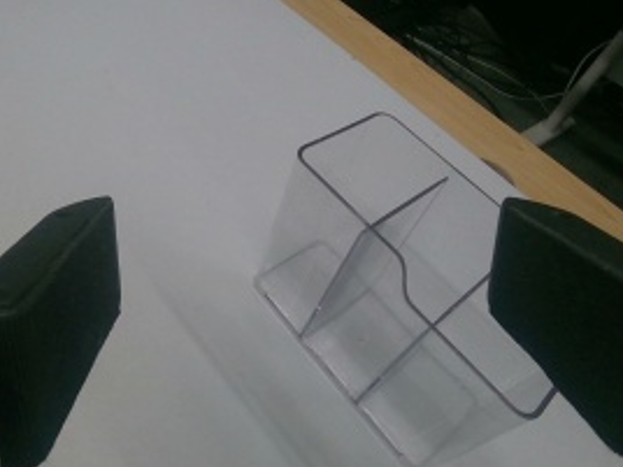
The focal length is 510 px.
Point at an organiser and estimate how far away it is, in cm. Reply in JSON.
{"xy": [373, 279], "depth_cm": 19.8}
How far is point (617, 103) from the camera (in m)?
1.808
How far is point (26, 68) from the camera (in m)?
0.360
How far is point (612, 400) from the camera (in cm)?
7.1
